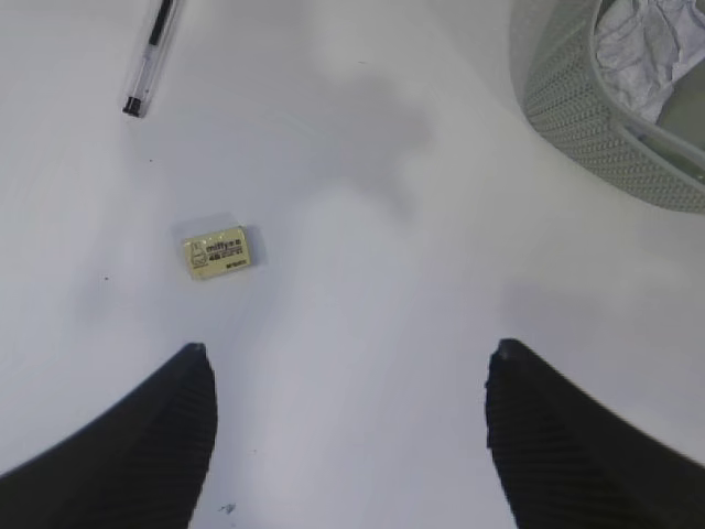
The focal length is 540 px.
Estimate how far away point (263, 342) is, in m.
0.298
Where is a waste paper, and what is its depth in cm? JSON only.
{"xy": [639, 45], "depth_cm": 29.4}
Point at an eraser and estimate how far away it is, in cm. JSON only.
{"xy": [217, 251], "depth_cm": 28.4}
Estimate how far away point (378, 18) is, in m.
0.314
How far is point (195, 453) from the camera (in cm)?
10.4
